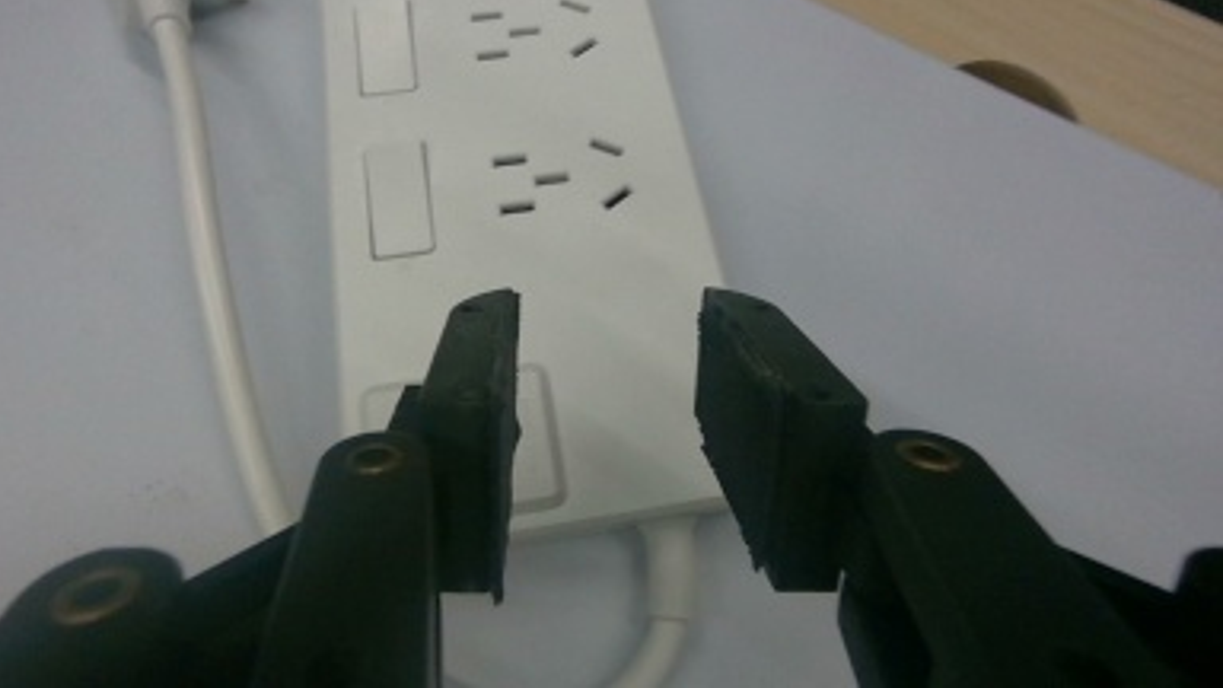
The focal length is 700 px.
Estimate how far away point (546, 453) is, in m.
0.136
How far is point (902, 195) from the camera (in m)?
0.190
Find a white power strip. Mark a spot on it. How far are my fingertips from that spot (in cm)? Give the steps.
Where the fingertips would meet: at (601, 345), depth: about 11.2 cm
White power strip: at (511, 170), depth: about 16.0 cm
Ahead = object depth - fingertip depth = 16.0 - 11.2 = 4.8 cm
Right of the fingertips: about -1.7 cm
Down from the fingertips: about -3.8 cm
Total distance = sqrt(ahead^2 + right^2 + down^2) = sqrt(4.8^2 + (-1.7)^2 + (-3.8)^2) = 6.4 cm
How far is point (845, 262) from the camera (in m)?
0.182
